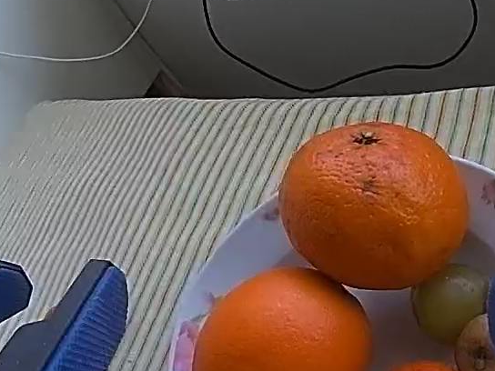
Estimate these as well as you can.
From the image, the width of the orange near (372, 200) is estimated at 0.070 m.
